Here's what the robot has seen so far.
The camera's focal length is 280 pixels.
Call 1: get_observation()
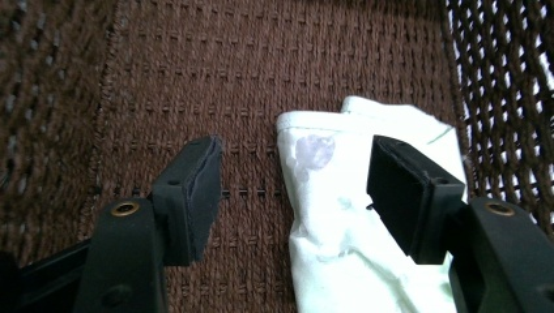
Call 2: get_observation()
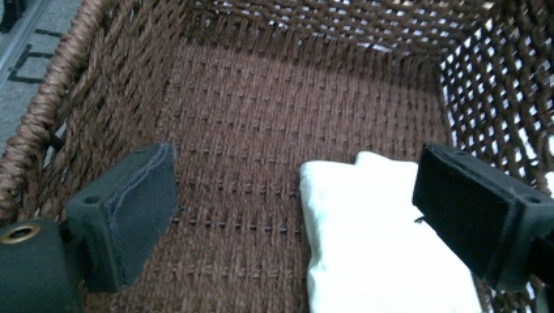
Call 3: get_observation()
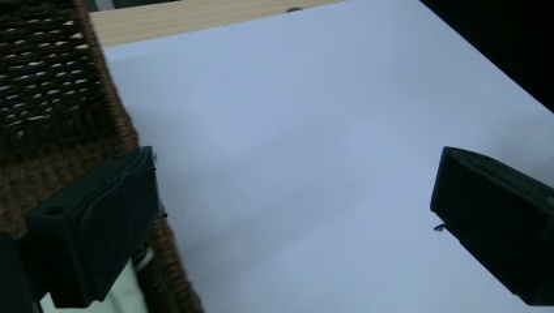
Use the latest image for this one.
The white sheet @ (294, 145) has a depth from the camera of 12.1in.
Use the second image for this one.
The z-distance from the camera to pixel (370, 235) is 7.5in.
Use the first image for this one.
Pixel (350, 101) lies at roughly 7.5in from the camera.
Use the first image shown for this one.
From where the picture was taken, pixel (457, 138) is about 8.3in away.
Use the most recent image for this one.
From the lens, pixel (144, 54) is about 12.8in away.
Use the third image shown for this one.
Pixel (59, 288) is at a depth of 2.3in.
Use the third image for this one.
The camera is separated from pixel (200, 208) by 9.9in.
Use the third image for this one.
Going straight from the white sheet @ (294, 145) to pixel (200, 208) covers 4.6in.
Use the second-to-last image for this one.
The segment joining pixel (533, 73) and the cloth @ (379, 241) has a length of 6.4in.
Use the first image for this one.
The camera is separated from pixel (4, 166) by 4.1in.
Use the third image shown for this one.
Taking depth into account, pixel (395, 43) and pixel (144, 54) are 14.3in apart.
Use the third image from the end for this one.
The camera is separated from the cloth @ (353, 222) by 6.5in.
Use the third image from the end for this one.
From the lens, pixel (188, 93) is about 7.3in away.
